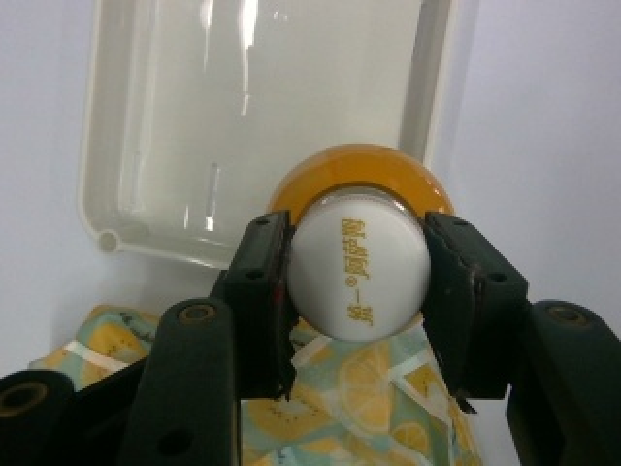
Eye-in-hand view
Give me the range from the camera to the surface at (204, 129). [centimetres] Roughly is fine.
28 cm, roughly.
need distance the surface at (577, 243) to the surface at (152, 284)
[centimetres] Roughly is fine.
Just about 28 cm.
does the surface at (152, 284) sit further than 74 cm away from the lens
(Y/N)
N
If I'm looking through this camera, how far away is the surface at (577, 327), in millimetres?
Roughly 67 mm.
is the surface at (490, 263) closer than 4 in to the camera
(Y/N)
Y
